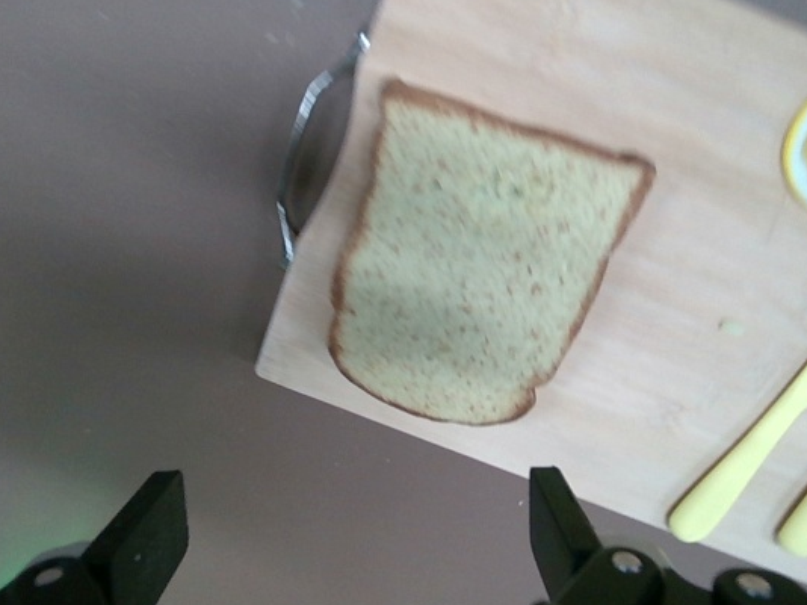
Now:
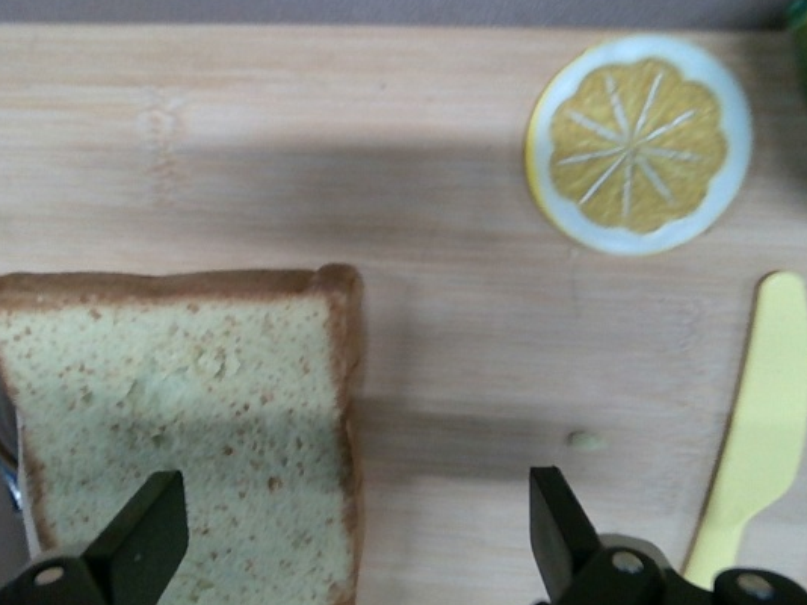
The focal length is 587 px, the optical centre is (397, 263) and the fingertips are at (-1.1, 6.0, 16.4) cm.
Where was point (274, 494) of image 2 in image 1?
[532, 297]
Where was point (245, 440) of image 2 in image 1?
[534, 253]
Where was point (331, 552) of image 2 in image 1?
[549, 350]
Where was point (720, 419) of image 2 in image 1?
out of view
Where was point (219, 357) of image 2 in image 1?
[549, 190]
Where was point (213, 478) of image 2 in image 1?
[495, 274]
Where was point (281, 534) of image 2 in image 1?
[521, 327]
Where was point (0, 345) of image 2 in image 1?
[388, 127]
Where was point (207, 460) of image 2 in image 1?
[499, 259]
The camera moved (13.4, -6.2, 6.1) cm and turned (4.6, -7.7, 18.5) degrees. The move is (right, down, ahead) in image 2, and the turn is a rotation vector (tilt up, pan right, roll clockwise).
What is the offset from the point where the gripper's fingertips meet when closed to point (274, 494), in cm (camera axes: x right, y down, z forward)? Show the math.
Match in image 1: (532, 297)
Lens distortion: small
With the camera's turn undone = (532, 297) rotated by (-4.6, 7.7, -18.5) degrees = (630, 286)
Parallax in x = 630 - 274 = 356 px
Pixels from centre = 630 - 397 = 233 px
Depth = (focal length * move right - pixels from centre * move ahead) / parallax = (587 * 13.4 - 233 * 6.1) / 356 = (7865.8 - 1421.3) / 356 = 6444.5 / 356 = 18.1 cm
Right of the camera = (x - centre x) * depth / focal length = (274 - 397) * 18.1 / 587 = -3.8 cm
Down from the camera = (y - centre y) * depth / focal length = (494 - 263) * 18.1 / 587 = 7.1 cm
From the fingertips = (right, down, depth) - fingertips = (-3.8, 7.1, 18.1) - (-1.1, 6.0, 16.4) = (-2.7, 1.1, 1.7) cm
Between the fingers? no
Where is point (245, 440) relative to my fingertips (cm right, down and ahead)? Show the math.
Match in image 1: (534, 253)
Lens distortion: small
With the camera's turn undone = (534, 253) rotated by (-4.6, 7.7, -18.5) degrees = (616, 242)
Parallax in x = 616 - 245 = 371 px
Pixels from centre = 616 - 397 = 219 px
Depth = (focal length * move right - pixels from centre * move ahead) / parallax = (587 * 13.4 - 219 * 6.1) / 371 = (7865.8 - 1335.9) / 371 = 6529.9 / 371 = 17.6 cm
Right of the camera = (x - centre x) * depth / focal length = (245 - 397) * 17.6 / 587 = -4.6 cm
Down from the camera = (y - centre y) * depth / focal length = (440 - 263) * 17.6 / 587 = 5.3 cm
From the fingertips = (right, down, depth) - fingertips = (-4.6, 5.3, 17.6) - (-1.1, 6.0, 16.4) = (-3.5, -0.7, 1.2) cm
Between the fingers? maybe
